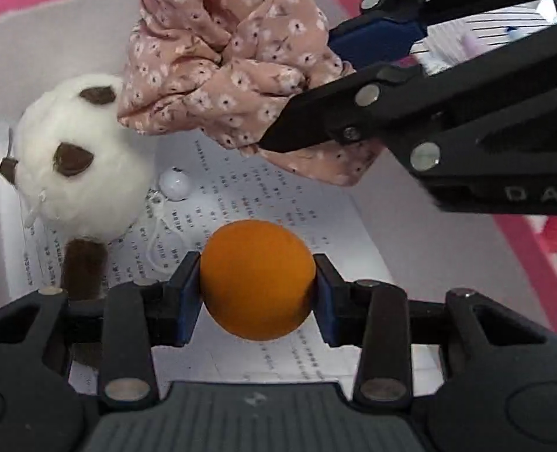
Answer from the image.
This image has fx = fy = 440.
Find out if the spot at (0,34) is farther than 33 cm from the camera -> no
Find out if the spot at (523,260) is farther than 30 cm from the camera -> no
Find out if the spot at (8,58) is farther than 30 cm from the camera -> no
Find out if the spot at (528,274) is farther than 27 cm from the camera -> no
